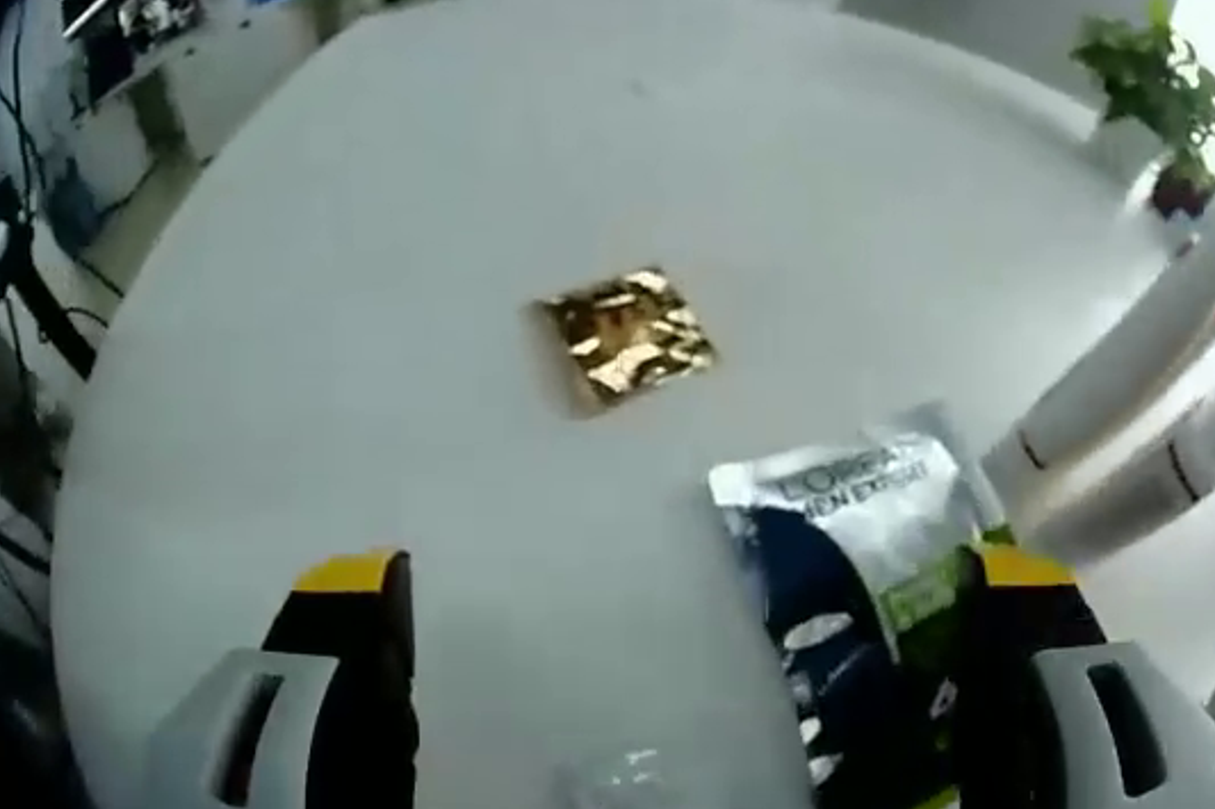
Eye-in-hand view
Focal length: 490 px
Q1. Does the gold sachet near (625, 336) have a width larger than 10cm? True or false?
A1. false

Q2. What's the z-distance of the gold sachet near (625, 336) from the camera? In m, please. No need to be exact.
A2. 0.20m

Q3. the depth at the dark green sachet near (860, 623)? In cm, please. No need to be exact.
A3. 13cm

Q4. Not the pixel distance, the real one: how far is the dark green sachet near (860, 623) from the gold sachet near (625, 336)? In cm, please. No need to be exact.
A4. 15cm

